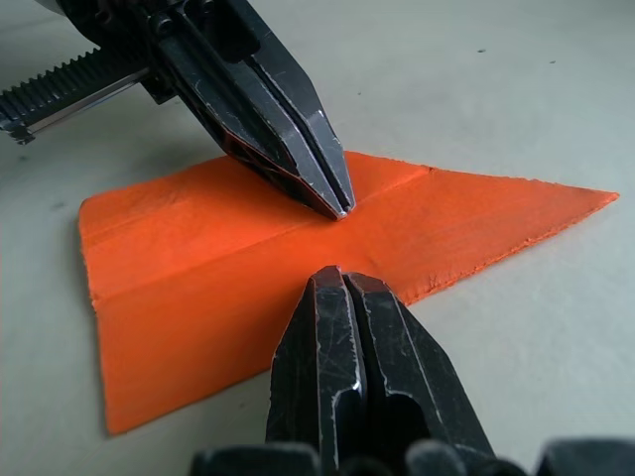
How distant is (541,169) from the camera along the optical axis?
0.127 meters

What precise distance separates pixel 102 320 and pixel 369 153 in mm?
98

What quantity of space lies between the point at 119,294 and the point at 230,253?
0.105ft

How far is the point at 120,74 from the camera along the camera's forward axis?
115mm

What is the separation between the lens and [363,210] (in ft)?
0.401

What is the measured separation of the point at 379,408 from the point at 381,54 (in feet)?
0.540

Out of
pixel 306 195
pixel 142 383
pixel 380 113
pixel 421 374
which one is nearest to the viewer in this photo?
pixel 421 374

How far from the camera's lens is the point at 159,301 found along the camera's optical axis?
0.345 ft

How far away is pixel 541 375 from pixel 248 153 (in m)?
0.096

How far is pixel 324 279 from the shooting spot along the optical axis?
86mm

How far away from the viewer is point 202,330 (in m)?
0.100

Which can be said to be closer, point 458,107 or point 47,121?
point 47,121

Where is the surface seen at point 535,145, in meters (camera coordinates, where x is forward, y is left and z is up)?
(0.134, -0.075, 0.031)

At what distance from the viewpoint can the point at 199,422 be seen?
8.8 cm

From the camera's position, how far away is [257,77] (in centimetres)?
10.9

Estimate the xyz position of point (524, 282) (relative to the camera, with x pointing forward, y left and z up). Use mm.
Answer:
(105, -56, -13)

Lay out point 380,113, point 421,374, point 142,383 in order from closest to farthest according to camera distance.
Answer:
point 421,374, point 142,383, point 380,113

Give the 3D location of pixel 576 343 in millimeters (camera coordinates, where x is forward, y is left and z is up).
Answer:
(95, -64, -27)

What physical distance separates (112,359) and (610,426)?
0.383ft

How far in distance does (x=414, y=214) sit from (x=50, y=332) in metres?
0.109

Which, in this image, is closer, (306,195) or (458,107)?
(306,195)

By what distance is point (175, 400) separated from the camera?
90mm

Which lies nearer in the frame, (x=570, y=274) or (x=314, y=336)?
(x=314, y=336)
